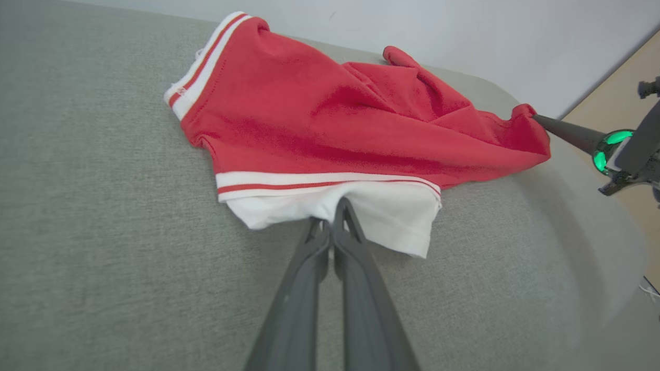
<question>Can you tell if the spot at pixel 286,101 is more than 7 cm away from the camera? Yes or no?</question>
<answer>Yes</answer>
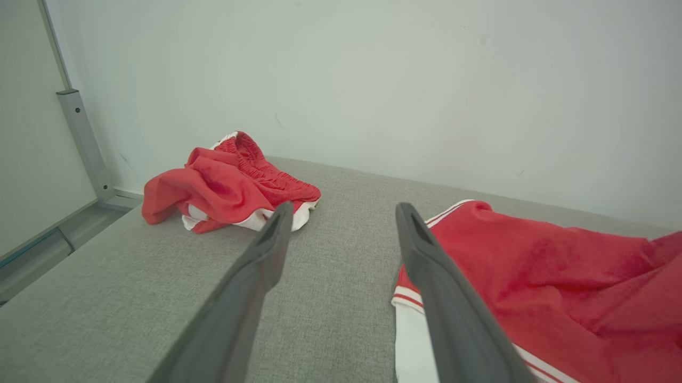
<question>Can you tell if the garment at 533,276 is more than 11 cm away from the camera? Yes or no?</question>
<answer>Yes</answer>
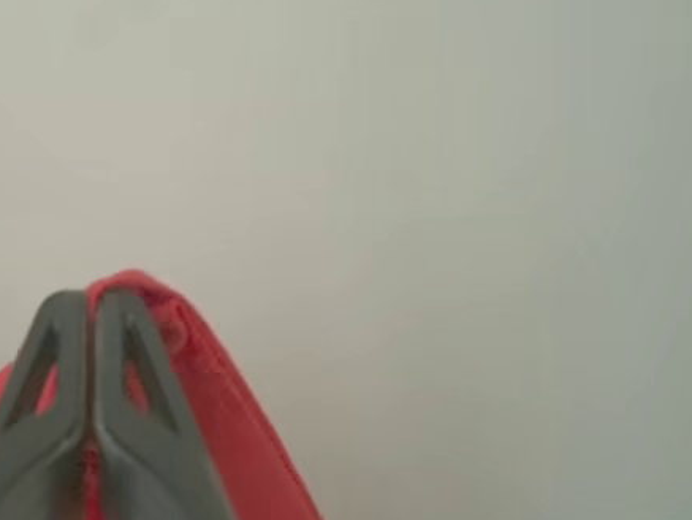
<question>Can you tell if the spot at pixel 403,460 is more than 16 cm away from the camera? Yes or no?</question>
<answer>Yes</answer>
